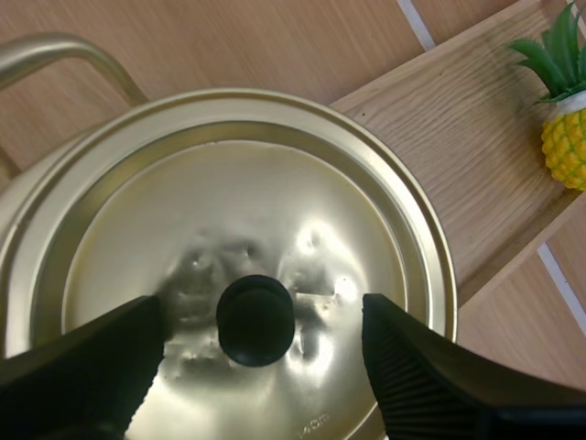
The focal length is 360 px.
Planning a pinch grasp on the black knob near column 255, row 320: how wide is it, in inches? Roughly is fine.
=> 1 inch
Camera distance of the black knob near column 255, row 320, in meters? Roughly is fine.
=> 0.12 meters
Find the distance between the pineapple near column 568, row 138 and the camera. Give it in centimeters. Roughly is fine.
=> 25 centimeters
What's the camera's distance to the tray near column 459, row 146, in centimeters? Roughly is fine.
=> 26 centimeters
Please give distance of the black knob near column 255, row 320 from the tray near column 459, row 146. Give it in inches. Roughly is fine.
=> 8 inches
